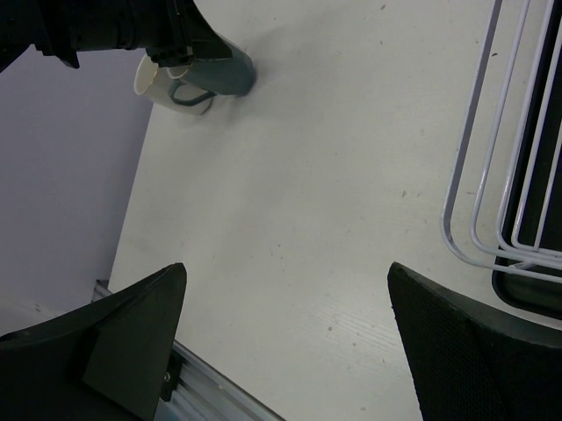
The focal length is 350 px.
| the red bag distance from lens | not visible |
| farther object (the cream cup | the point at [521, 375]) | the cream cup |
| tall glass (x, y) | not in frame |
